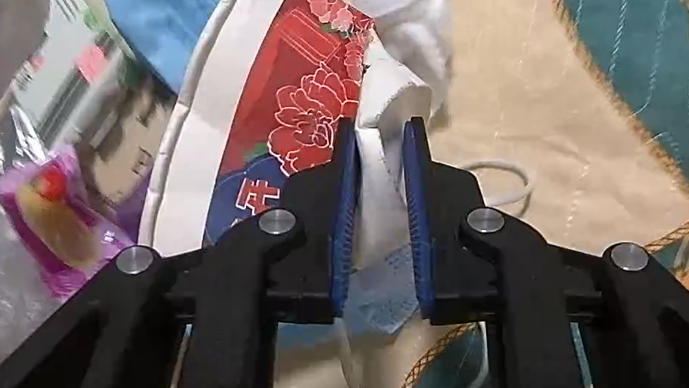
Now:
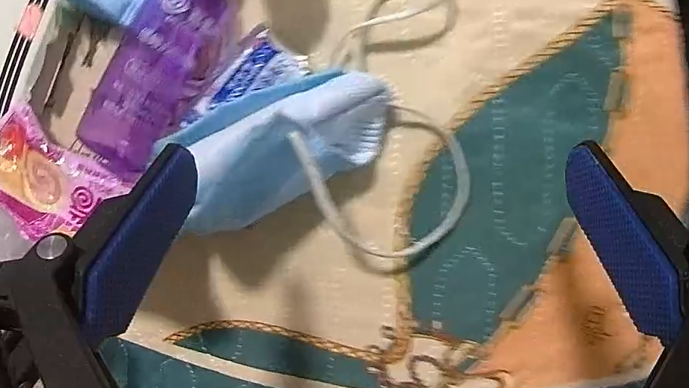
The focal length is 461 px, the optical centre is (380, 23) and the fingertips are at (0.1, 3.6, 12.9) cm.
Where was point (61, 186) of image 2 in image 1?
[91, 250]
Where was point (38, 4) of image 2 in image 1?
[101, 46]
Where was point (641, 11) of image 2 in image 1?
out of view
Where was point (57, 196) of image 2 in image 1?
[86, 257]
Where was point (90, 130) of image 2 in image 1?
[130, 212]
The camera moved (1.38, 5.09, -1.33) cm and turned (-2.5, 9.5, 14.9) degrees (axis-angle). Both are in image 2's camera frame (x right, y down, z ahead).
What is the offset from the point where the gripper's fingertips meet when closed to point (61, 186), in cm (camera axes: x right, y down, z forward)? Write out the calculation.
In image 1: (91, 250)
Lens distortion: too large to triangulate
Depth ≈ 14.0 cm
Right of the camera ≈ -12.5 cm
Down from the camera ≈ 6.4 cm
From the fingertips = (right, down, depth) − fingertips = (-12.5, 6.4, 14.0) − (0.1, 3.6, 12.9) = (-12.6, 2.8, 1.1) cm
Would closing now pinch that exact spot? no
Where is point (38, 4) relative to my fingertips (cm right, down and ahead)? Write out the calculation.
In image 1: (101, 46)
Lens distortion: too large to triangulate
Depth ≈ 18.1 cm
Right of the camera ≈ -16.9 cm
Down from the camera ≈ -1.0 cm
From the fingertips = (right, down, depth) − fingertips = (-16.9, -1.0, 18.1) − (0.1, 3.6, 12.9) = (-17.0, -4.6, 5.2) cm
Would closing now pinch that exact spot? no
